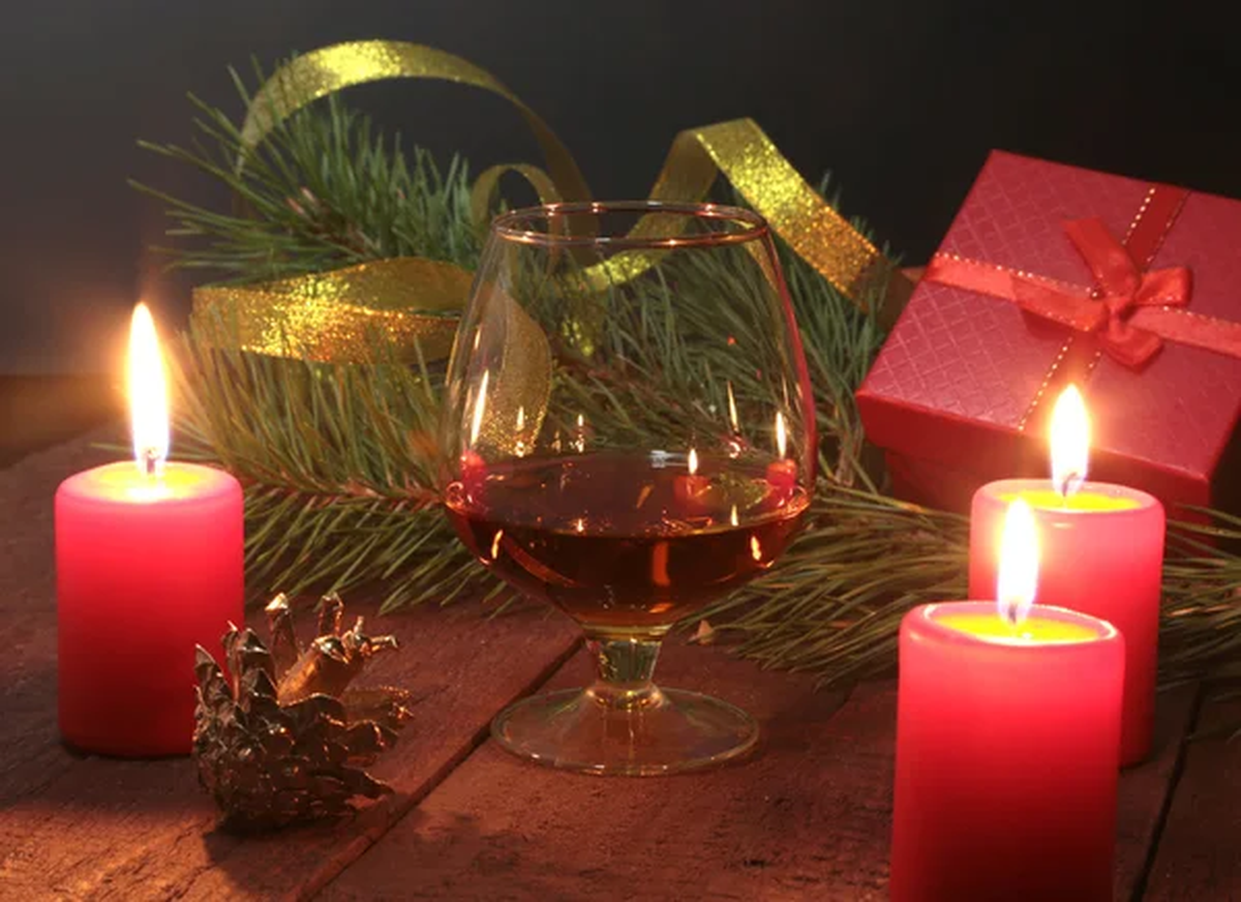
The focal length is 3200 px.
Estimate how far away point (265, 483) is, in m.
0.845
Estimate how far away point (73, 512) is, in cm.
71.2
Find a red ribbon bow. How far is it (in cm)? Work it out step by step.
Position in the image: (1107, 294)
Endpoints: (1014, 274), (1188, 303)
Span in the image = sqrt((1188 - 1014)^2 + (303 - 274)^2) = 176 px
True span: about 4.6 cm
Depth = focal length * true span / span in the image = 3200 * 4.6 / 176 = 83.6 cm
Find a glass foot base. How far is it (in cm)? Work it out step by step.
Position in the image: (625, 733)
Endpoints: (493, 731), (758, 733)
Span in the image = sqrt((758 - 493)^2 + (733 - 731)^2) = 265 px
True span: about 6.0 cm
Depth = focal length * true span / span in the image = 3200 * 6.0 / 265 = 72.5 cm
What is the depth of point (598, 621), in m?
0.714
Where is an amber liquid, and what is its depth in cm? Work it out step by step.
Position in the image: (625, 530)
Endpoints: (456, 526), (795, 530)
Span in the image = sqrt((795 - 456)^2 + (530 - 526)^2) = 339 px
True span: about 7.4 cm
Depth = focal length * true span / span in the image = 3200 * 7.4 / 339 = 69.9 cm
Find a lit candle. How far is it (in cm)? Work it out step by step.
Position in the image: (143, 578)
Endpoints: (127, 752), (147, 313)
Span in the image = sqrt((147 - 127)^2 + (752 - 313)^2) = 439 px
True span: about 9.8 cm
Depth = focal length * true span / span in the image = 3200 * 9.8 / 439 = 71.4 cm
